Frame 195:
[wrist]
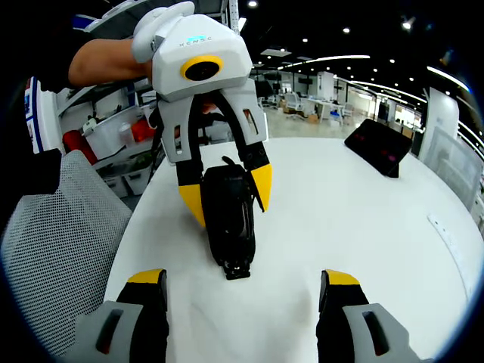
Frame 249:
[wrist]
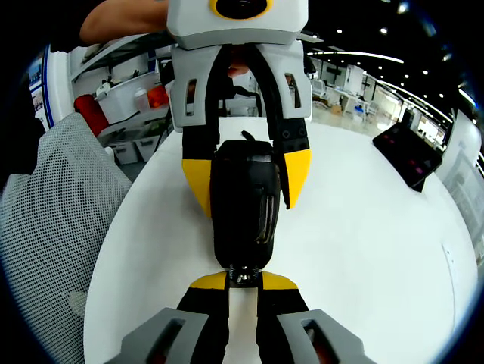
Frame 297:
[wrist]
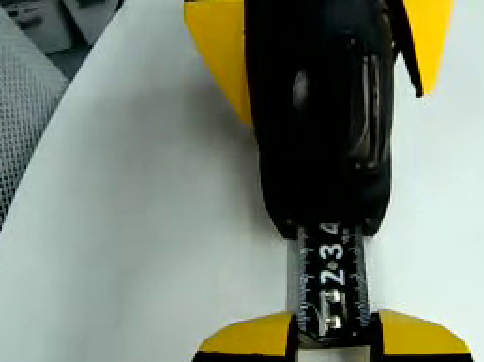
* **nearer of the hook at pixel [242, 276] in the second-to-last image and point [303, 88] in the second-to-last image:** point [303, 88] in the second-to-last image
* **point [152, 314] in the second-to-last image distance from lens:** 8.9 centimetres
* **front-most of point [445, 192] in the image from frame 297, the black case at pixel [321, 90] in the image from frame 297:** the black case at pixel [321, 90] in the image from frame 297
